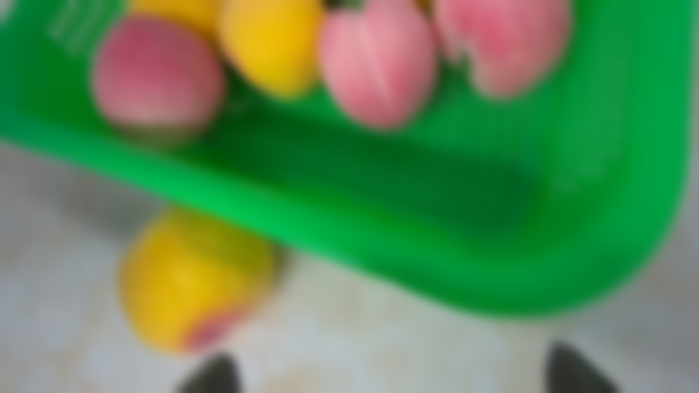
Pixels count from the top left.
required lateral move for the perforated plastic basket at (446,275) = right
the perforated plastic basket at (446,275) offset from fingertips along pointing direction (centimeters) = 4.3
